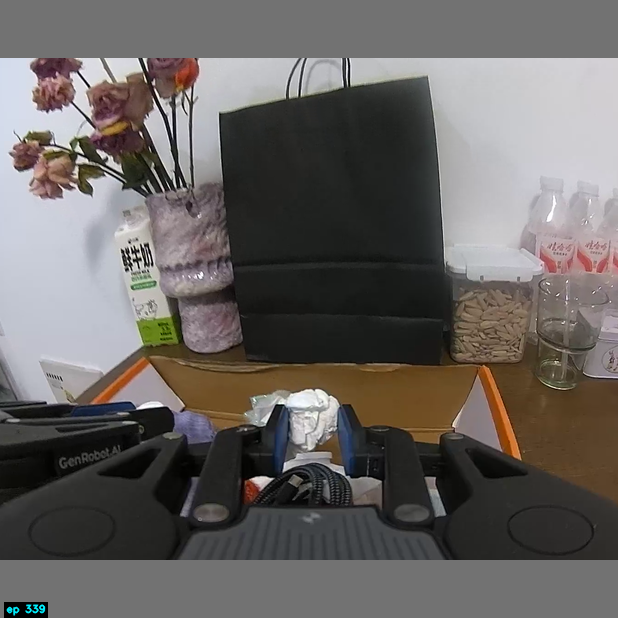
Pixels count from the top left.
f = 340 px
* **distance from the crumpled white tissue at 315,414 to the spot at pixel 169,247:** 36.8 centimetres
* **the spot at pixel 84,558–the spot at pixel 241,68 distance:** 57.0 centimetres
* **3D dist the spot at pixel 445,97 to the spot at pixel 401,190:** 18.8 centimetres
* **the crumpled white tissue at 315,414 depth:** 14.0 centimetres
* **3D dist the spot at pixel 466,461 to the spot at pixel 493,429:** 15.7 centimetres
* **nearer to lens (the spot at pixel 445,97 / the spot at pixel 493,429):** The spot at pixel 493,429
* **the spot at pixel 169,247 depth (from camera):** 42.8 centimetres
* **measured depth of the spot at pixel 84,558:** 3.3 centimetres
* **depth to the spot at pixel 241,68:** 42.3 centimetres
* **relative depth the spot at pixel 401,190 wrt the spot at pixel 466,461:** 25.6 centimetres
